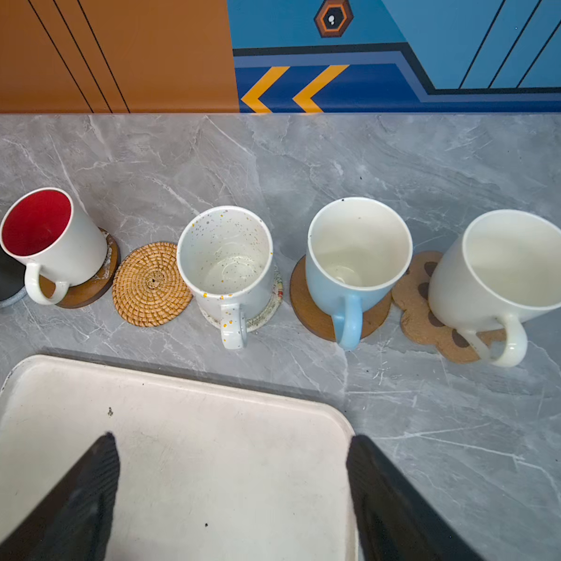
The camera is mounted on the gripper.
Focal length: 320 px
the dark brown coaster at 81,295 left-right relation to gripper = left
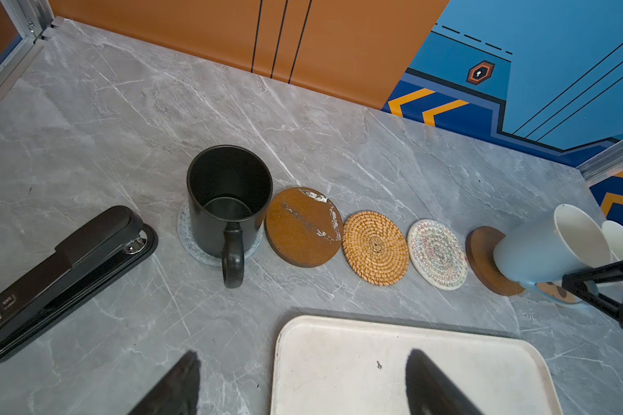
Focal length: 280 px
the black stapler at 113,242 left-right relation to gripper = left
